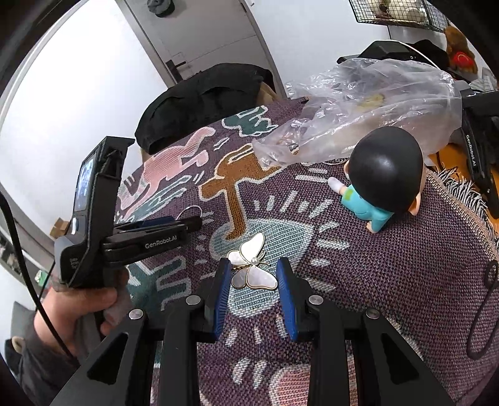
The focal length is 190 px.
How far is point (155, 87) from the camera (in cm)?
115.8
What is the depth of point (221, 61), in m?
1.160
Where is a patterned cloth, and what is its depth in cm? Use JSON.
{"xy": [359, 262], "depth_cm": 13.7}
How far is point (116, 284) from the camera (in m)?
0.132
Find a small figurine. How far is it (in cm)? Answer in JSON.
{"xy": [385, 168], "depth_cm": 9.8}
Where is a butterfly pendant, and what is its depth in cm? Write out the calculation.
Position in the image: (245, 259)
Endpoints: (243, 243), (256, 289)
Apparent span = sqrt((256 - 243)^2 + (289 - 243)^2) = 48 px
True span ≈ 3.2 cm
Depth = focal length * true span / apparent span = 190 * 3.2 / 48 = 12.7 cm
